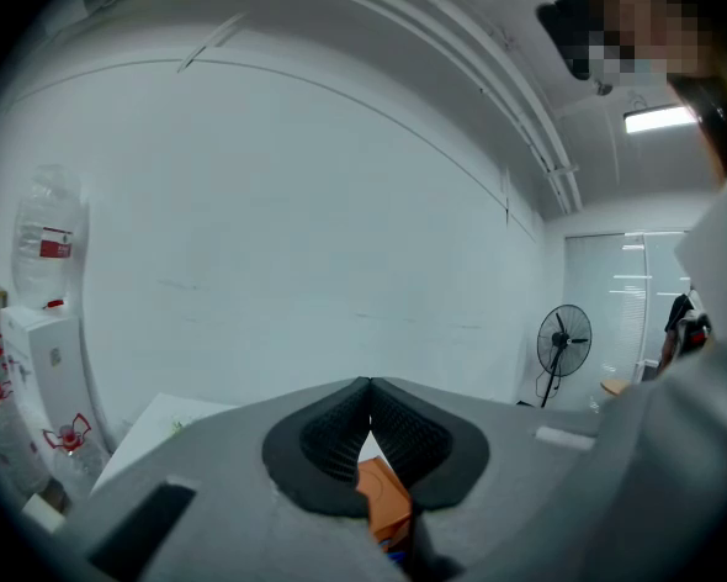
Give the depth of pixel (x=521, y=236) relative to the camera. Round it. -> The depth is 1.61 m.
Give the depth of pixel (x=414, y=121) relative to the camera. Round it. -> The depth is 0.93 m.
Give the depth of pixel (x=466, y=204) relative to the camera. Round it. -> The depth is 1.14 m.
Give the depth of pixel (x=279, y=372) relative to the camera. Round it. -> The depth is 0.67 m.
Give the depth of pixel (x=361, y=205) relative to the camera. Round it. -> The depth is 0.80 m.
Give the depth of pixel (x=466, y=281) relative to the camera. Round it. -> The depth is 1.14 m.
